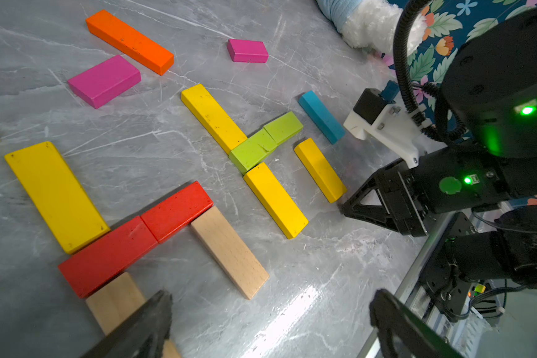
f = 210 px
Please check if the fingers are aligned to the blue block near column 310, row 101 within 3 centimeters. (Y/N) N.
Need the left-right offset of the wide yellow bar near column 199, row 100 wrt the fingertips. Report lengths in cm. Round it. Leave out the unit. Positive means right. -10
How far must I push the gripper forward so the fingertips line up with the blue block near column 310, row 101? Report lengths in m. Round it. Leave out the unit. 0.29
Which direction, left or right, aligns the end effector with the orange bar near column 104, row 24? left
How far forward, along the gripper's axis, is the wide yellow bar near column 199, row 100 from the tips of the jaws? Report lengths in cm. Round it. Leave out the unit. 21
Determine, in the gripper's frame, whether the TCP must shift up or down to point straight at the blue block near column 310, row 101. up
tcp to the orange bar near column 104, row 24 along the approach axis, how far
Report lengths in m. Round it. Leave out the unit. 0.23
